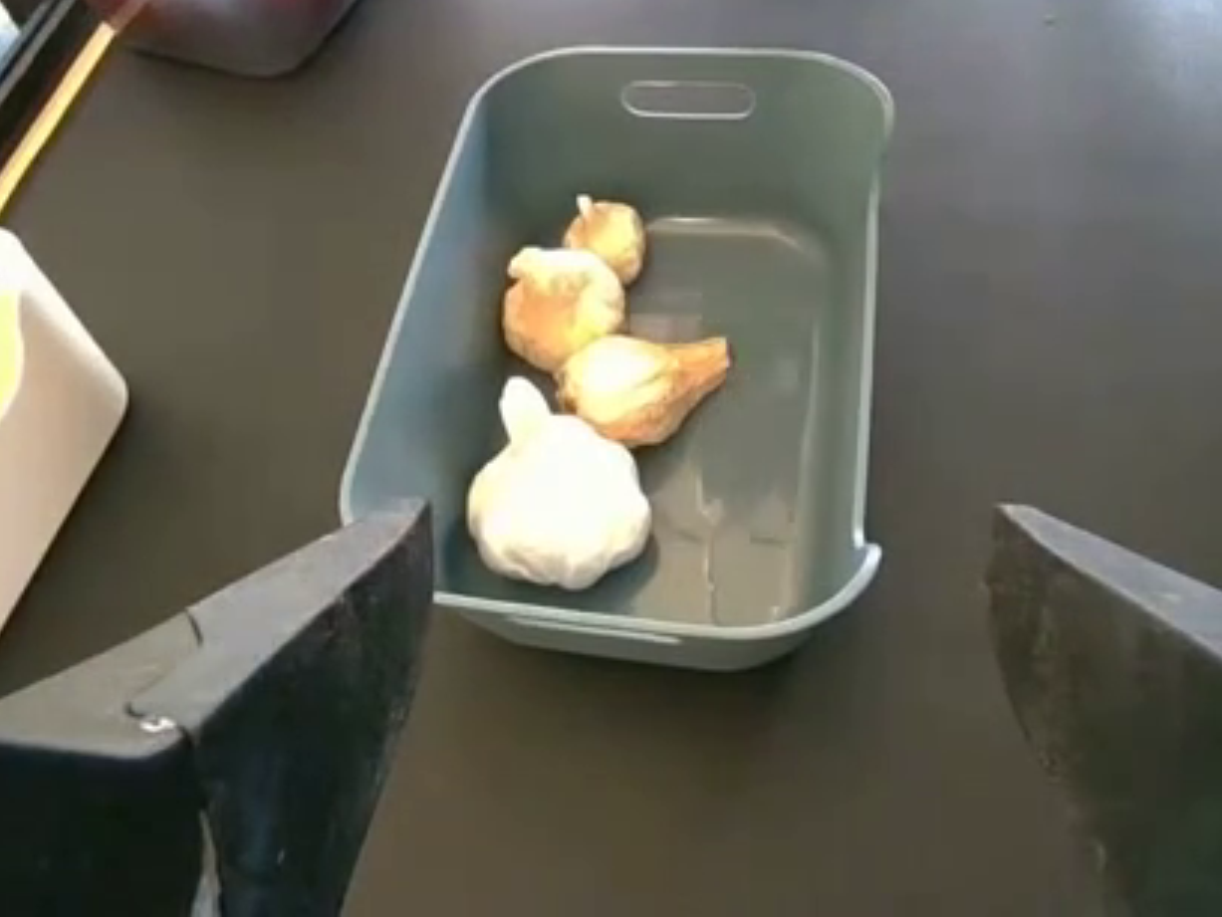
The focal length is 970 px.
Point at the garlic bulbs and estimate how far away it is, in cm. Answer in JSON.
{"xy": [560, 506], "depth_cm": 30.0}
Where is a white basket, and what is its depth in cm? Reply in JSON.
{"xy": [43, 395], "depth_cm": 33.9}
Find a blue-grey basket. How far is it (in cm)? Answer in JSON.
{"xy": [814, 291], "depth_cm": 37.0}
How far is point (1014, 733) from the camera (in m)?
0.287
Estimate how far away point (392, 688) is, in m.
0.096
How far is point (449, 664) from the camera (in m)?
0.320
